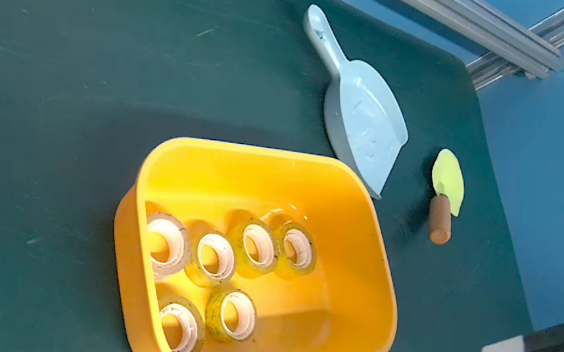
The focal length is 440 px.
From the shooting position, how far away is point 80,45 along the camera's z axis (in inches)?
13.26

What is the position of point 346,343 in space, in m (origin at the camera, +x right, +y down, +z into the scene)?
(0.053, 0.139, 0.403)

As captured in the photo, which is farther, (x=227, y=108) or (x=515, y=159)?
(x=515, y=159)

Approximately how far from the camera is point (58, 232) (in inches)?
10.80

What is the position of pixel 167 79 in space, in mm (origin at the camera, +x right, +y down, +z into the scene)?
(-102, -79, 390)

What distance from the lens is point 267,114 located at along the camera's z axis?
47.2cm

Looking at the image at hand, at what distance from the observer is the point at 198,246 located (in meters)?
0.334

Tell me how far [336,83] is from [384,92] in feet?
0.334

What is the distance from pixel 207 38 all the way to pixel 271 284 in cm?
22.8

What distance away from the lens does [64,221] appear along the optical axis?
0.918 ft

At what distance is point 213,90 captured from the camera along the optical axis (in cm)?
42.7

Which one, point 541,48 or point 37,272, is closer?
point 37,272

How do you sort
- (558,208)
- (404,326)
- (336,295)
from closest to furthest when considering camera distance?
(336,295)
(404,326)
(558,208)

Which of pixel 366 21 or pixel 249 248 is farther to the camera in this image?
pixel 366 21

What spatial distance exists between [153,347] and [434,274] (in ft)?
1.402

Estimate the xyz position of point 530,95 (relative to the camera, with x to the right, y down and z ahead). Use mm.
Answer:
(367, -108, 862)

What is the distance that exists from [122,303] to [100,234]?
4.9 centimetres

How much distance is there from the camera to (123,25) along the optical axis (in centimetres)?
37.5

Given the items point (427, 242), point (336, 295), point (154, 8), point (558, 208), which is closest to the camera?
point (154, 8)

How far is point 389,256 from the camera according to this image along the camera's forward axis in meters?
0.544

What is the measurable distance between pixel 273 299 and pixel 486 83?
24.06 inches

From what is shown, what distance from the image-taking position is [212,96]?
42.3 centimetres

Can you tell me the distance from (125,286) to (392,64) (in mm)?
510
